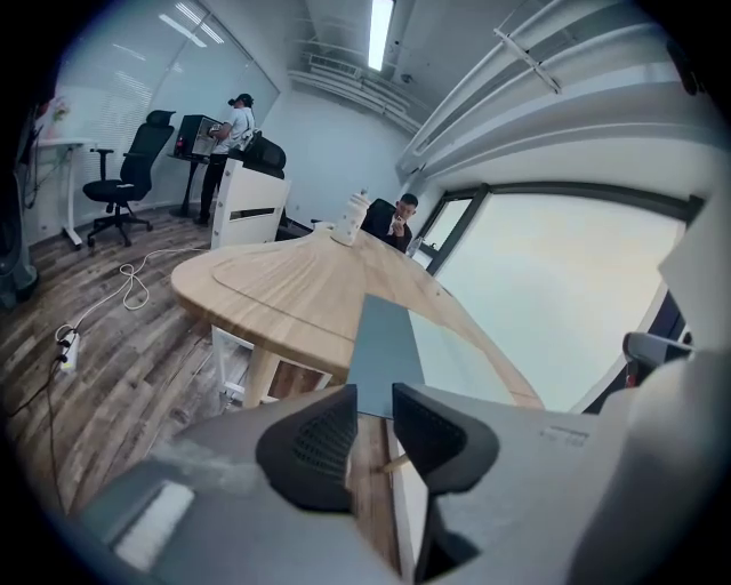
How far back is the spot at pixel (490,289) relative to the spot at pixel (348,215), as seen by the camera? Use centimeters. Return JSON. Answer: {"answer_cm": 51.0}
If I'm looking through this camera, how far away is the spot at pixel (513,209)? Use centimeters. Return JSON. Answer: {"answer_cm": 101.7}
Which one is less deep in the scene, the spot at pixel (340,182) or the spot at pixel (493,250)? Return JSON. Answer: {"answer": "spot at pixel (493,250)"}
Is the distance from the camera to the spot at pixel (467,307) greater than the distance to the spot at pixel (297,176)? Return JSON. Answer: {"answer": false}
